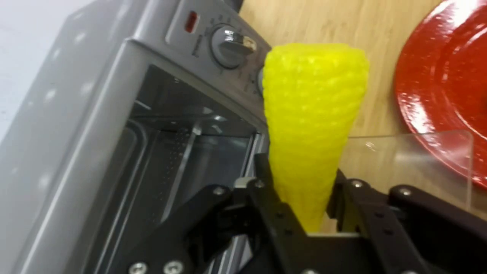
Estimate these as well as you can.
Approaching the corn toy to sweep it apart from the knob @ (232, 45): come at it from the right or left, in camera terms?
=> Left.
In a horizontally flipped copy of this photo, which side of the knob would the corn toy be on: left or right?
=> Left.
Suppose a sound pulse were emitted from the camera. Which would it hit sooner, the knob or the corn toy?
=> The corn toy.
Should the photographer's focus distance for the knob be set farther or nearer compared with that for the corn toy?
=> Farther.
